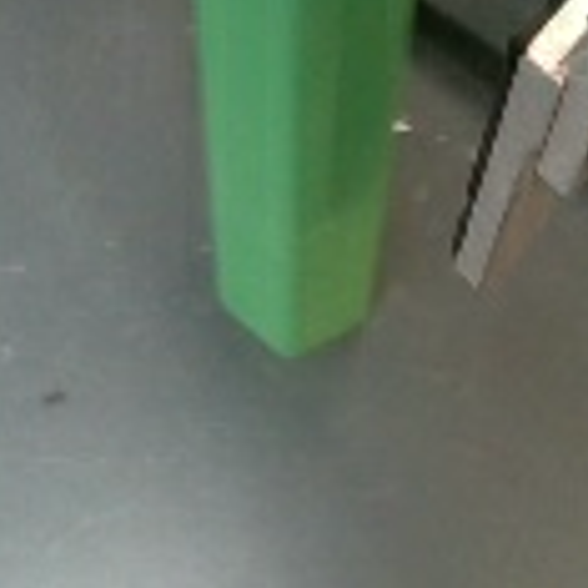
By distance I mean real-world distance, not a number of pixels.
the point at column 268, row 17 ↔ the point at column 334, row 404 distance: 8.2 cm
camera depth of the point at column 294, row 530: 17.1 cm
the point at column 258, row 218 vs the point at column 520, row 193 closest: the point at column 520, row 193
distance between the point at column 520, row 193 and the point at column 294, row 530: 7.9 cm
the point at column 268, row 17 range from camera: 11.9 cm
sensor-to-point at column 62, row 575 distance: 16.5 cm
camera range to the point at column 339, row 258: 16.7 cm
